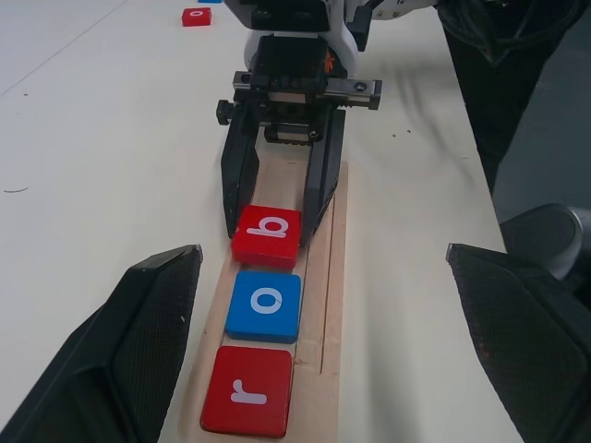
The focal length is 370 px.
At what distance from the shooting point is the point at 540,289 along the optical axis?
2.70 inches

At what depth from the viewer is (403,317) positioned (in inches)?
6.88

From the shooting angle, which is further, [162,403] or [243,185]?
[243,185]

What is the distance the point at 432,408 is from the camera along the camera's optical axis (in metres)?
0.149

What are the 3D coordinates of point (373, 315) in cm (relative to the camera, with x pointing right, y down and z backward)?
(3.7, 4.4, -17.5)

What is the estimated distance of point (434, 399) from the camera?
15.2 cm

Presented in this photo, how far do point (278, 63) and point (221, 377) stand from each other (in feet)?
0.485

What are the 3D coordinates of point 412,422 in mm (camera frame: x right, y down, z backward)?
(46, 81, -146)

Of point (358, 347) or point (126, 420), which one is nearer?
point (126, 420)

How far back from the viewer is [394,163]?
0.249 metres

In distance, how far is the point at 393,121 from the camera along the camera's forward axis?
283mm

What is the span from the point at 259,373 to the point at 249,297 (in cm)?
3.3

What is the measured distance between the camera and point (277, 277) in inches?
6.65

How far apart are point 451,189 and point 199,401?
188mm

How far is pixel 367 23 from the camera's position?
20.9 centimetres

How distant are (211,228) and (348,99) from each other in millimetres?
104

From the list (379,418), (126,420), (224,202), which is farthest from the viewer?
(224,202)

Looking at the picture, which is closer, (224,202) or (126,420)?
(126,420)

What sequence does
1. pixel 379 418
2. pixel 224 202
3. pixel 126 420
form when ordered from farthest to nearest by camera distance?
1. pixel 224 202
2. pixel 379 418
3. pixel 126 420

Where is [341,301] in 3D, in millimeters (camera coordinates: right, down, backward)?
(20, 36, -170)

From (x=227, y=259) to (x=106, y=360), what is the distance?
12.8 centimetres

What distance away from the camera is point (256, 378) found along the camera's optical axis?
0.140 meters

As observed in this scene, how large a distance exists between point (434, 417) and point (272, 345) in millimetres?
72
